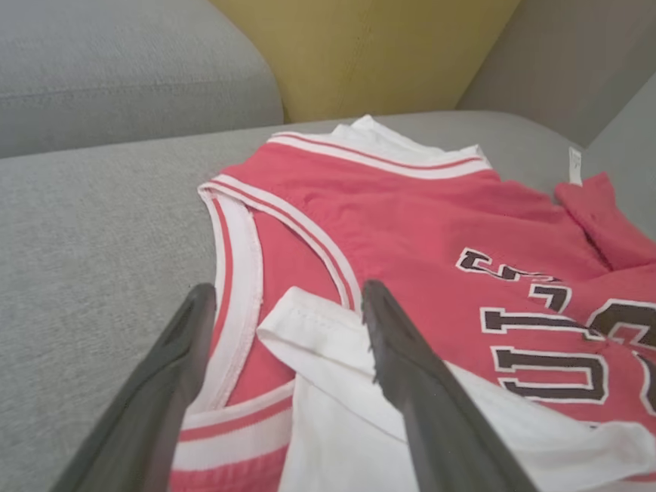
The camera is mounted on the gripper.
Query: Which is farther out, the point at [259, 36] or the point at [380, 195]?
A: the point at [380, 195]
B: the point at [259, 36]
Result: B
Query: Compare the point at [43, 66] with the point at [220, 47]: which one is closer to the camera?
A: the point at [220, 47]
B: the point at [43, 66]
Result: B
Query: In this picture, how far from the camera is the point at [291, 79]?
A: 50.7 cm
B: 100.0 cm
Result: A
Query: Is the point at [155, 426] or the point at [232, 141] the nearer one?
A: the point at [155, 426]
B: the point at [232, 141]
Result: A
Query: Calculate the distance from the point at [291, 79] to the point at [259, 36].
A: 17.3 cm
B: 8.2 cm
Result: B
